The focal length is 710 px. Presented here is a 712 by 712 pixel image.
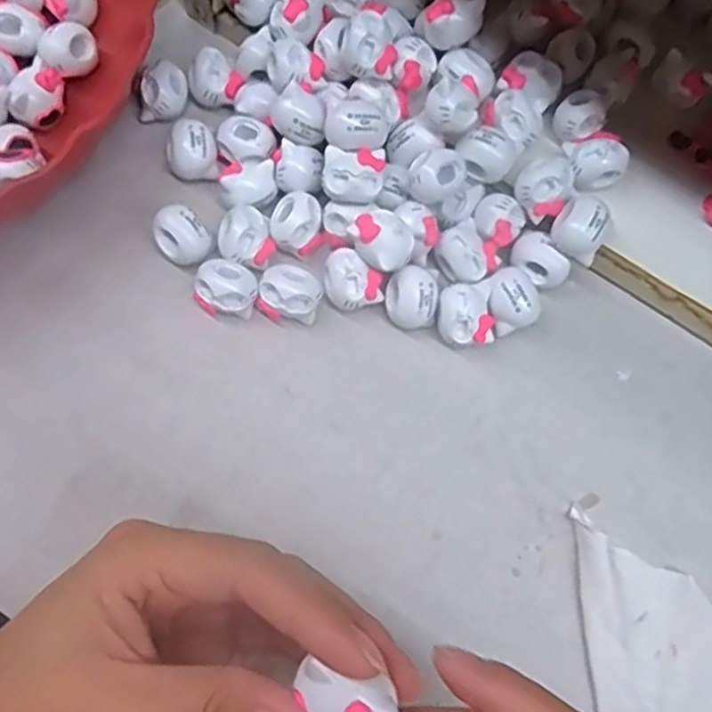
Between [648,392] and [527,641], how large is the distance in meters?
0.12

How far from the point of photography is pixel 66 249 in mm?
303

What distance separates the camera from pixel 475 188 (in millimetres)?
305

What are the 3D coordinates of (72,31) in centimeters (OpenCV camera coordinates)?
(-12.2, -14.0, 30.6)

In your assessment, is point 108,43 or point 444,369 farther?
point 108,43

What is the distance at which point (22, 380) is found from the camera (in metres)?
0.28

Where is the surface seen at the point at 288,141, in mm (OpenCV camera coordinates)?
(-29, -91, 301)

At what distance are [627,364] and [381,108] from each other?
151 mm

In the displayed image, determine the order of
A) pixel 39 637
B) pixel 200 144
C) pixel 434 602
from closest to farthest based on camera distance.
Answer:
pixel 39 637, pixel 434 602, pixel 200 144

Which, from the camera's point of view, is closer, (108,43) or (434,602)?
(434,602)

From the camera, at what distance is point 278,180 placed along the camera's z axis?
0.992ft

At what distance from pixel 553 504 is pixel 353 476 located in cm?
8.1

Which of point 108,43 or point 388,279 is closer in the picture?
point 388,279

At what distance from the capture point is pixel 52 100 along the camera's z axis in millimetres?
303

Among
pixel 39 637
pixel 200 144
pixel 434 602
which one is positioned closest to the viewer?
pixel 39 637

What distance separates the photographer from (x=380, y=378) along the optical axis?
29.6cm

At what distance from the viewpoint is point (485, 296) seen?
29.5cm

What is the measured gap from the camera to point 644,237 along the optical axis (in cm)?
31.0

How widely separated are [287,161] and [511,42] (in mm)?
117

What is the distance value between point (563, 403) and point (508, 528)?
58mm

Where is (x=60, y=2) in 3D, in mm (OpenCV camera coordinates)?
(-132, -158, 317)

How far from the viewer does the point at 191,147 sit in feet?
0.99
